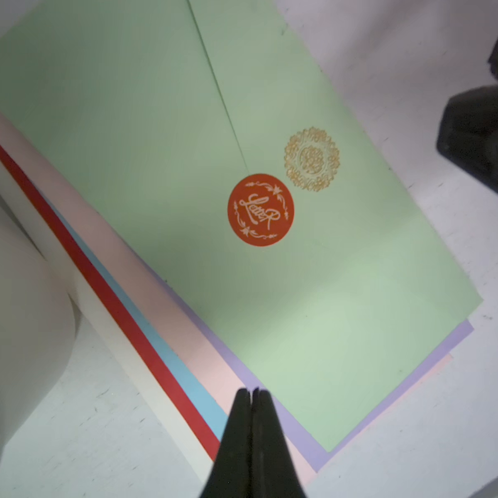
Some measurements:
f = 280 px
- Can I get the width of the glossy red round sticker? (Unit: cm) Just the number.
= 3.2
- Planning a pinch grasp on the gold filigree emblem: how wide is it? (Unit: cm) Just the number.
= 2.7
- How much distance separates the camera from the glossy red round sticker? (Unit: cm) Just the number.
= 13.4
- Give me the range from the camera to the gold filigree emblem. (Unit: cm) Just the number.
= 13.2
